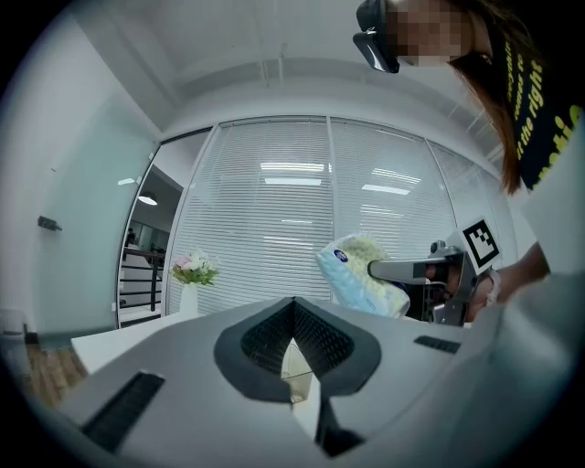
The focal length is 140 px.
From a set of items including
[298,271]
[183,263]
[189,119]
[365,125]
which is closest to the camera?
[183,263]

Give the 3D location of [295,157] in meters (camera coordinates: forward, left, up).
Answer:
(0.983, -0.023, 0.573)

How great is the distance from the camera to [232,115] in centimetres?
114.1

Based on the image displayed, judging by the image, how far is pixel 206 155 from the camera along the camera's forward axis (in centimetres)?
104.5

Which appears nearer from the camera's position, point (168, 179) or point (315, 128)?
point (315, 128)

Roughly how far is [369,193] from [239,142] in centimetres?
116.7

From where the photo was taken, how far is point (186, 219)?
2.886 ft

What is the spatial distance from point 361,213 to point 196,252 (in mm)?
935

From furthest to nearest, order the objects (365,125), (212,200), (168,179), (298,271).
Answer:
(168,179), (365,125), (212,200), (298,271)

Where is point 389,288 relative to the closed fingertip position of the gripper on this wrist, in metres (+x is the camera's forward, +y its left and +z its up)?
(0.041, -0.118, -0.020)

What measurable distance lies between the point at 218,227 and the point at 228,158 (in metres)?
0.614

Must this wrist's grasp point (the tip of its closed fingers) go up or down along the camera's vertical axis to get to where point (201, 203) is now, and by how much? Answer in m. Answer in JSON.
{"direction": "up", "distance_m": 0.270}

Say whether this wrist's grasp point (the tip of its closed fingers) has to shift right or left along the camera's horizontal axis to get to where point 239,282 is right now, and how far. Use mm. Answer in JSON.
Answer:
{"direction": "left", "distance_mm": 319}

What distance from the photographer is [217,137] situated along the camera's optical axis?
1125 millimetres

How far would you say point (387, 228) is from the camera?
0.793 m

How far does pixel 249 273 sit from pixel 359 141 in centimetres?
134.5

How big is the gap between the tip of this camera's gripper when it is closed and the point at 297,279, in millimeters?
674

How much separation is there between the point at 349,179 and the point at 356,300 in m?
0.923

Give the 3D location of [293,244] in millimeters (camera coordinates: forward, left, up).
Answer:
(805, -7, -72)

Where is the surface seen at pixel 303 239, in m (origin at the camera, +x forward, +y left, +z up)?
(0.809, -0.061, -0.045)

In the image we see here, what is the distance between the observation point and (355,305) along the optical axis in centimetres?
16.0

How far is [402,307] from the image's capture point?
12.8cm

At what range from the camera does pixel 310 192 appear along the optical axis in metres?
0.892

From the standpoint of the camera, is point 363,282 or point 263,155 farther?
point 263,155

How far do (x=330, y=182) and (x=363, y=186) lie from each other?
0.773 ft

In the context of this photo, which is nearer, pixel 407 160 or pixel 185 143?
pixel 407 160

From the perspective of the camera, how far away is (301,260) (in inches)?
30.59
